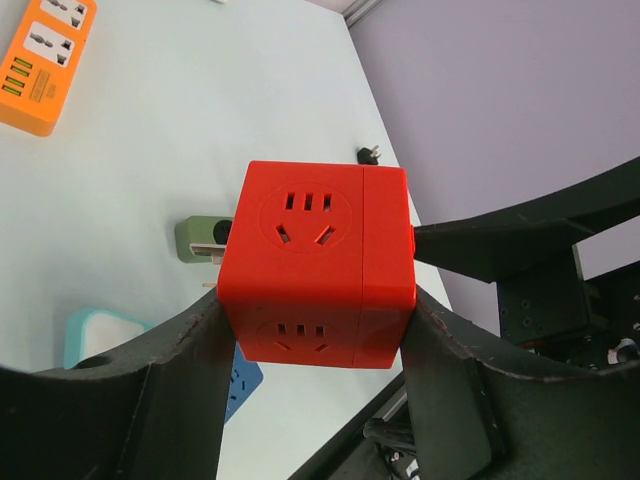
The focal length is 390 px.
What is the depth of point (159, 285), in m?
0.400
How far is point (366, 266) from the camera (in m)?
0.114
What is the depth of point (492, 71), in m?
0.721
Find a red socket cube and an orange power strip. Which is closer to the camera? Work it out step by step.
Red socket cube: pixel (316, 266), depth ≈ 11.4 cm
Orange power strip: pixel (38, 60), depth ≈ 34.9 cm
Comparison: 11.4 < 34.9
Closer: red socket cube
